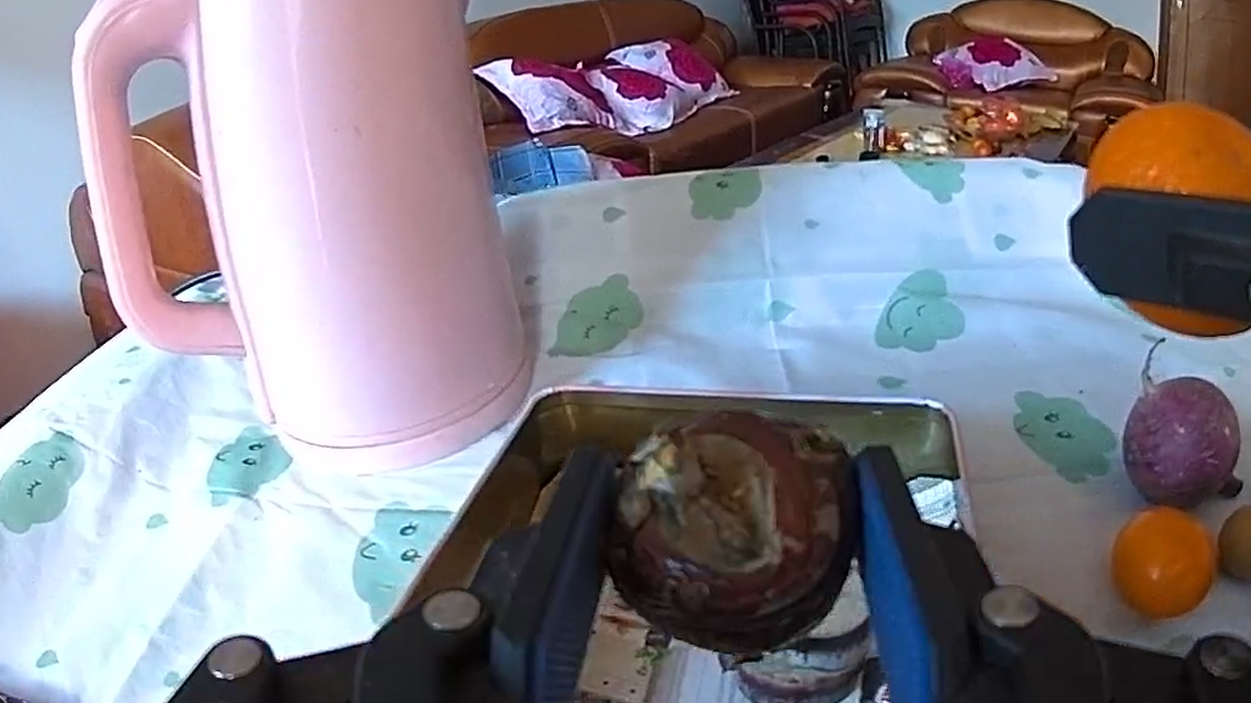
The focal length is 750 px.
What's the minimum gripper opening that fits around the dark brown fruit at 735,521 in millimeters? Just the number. 35
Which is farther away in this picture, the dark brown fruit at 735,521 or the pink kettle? pink kettle
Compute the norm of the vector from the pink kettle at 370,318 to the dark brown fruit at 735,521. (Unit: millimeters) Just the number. 234
